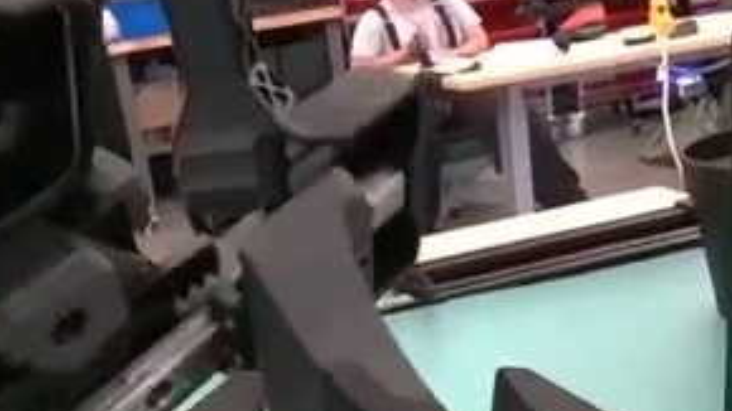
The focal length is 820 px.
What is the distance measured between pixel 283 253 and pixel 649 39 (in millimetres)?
2497

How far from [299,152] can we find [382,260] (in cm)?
4.0

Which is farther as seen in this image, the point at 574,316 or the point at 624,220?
the point at 624,220

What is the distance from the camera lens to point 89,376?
13.7cm

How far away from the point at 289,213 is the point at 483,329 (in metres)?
0.386

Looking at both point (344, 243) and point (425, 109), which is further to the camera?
point (425, 109)

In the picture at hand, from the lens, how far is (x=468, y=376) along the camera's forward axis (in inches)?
17.59

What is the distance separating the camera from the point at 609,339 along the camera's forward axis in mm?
475

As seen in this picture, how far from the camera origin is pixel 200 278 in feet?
0.502

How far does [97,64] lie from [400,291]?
1.450 ft

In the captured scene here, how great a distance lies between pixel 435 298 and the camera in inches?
21.65

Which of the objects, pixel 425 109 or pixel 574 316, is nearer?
pixel 425 109

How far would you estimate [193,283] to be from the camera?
0.151 metres

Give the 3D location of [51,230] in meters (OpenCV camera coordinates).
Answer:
(-0.049, 0.004, 0.124)

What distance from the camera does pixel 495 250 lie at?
2.006ft

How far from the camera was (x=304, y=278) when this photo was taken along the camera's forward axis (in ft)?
0.432

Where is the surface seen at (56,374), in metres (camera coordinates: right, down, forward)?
(-0.052, 0.028, 0.131)

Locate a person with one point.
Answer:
(412, 1)
